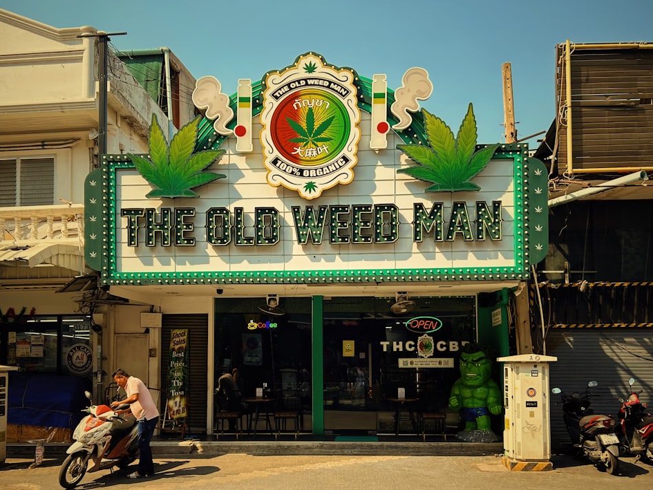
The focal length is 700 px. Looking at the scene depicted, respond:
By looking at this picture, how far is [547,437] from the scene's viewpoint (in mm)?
12001

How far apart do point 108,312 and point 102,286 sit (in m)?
2.86

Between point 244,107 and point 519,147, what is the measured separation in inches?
201

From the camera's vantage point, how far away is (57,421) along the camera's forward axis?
14.5 m

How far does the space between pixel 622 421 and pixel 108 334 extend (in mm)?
10898

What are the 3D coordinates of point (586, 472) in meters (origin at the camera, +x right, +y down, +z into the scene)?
(4.42, 3.86, 11.93)

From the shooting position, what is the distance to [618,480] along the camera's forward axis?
1132 centimetres

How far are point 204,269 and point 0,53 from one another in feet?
26.3

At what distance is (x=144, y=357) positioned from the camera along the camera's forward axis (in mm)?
15935

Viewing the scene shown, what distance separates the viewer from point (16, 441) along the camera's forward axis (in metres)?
14.5

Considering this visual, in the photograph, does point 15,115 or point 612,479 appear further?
point 15,115

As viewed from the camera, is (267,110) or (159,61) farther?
(159,61)

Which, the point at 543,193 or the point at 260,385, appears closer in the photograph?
the point at 543,193

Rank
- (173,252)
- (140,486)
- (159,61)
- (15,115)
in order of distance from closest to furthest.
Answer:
(140,486) → (173,252) → (15,115) → (159,61)

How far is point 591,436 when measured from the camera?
39.5 ft

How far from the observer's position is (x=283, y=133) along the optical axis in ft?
42.5

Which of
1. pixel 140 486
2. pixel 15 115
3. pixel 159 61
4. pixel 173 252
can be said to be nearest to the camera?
pixel 140 486

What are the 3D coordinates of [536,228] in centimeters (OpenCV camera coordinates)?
(377, -30, 1257)

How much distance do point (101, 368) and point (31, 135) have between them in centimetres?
571

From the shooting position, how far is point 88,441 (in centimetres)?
1094

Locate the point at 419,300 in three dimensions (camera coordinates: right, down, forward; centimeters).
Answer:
(203, 121, 1534)

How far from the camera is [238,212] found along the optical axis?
12974 mm

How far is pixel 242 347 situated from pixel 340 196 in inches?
185
